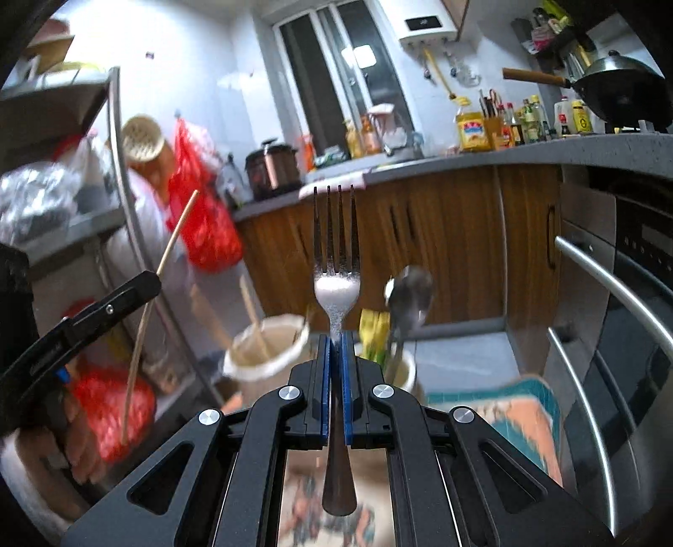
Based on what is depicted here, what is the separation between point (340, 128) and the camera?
1.503 metres

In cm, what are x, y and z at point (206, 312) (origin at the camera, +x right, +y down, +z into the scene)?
(-11.9, 3.0, 21.4)

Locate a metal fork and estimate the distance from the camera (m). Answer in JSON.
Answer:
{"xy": [336, 290], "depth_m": 0.136}

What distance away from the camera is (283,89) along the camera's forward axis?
4.673 feet

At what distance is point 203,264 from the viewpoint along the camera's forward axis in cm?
93.0

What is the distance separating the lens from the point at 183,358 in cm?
52.6

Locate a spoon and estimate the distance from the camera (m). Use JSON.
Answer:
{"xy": [407, 294], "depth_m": 0.202}

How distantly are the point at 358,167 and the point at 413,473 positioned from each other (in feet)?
5.184

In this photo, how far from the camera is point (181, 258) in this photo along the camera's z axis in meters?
0.769

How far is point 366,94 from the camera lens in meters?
1.380

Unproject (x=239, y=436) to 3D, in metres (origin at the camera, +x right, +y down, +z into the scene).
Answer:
(-0.030, 0.048, 0.065)

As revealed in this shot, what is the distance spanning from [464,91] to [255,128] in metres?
1.289

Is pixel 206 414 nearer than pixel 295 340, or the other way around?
pixel 206 414

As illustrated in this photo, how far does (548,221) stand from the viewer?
1.404 feet

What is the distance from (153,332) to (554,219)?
93.6 centimetres

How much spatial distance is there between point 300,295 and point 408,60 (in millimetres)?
1496

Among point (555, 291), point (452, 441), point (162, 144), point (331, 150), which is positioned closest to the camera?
point (452, 441)

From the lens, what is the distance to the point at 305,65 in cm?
137.0

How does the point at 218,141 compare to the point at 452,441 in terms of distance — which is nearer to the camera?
the point at 452,441
